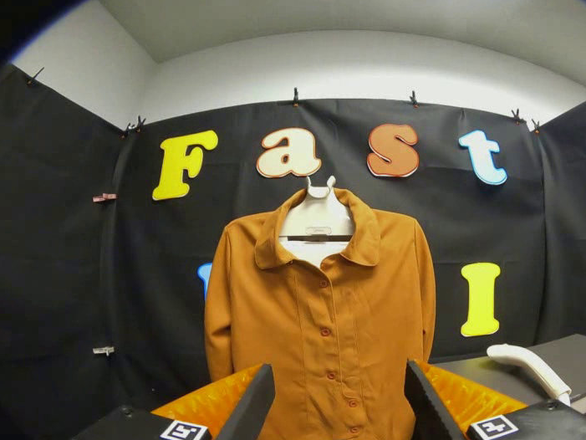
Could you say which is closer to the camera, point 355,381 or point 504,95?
point 355,381

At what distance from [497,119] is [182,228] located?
4.880 feet

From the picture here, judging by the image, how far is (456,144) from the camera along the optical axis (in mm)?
934

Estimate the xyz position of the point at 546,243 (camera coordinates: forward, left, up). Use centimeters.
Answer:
(79.3, -106.6, -7.7)

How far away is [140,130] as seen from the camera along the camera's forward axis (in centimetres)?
116.1

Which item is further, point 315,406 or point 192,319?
point 192,319

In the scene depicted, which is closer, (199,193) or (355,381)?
(355,381)

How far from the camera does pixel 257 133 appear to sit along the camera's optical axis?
1.063 metres

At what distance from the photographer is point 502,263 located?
0.812 metres

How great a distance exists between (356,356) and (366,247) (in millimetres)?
228

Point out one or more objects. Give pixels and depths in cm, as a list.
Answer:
- rust-orange buttoned shirt [323,332]: 44.2 cm
- white handheld steamer [531,365]: 29.0 cm

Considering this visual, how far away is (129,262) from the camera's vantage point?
38.93 inches

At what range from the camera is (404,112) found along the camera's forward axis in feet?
3.288

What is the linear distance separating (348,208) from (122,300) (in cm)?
102.4

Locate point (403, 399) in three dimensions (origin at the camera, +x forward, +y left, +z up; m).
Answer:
(0.356, -0.184, -0.363)

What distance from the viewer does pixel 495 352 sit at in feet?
1.324

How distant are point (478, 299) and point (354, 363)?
691 millimetres

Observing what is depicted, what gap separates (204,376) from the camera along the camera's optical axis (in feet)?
2.813
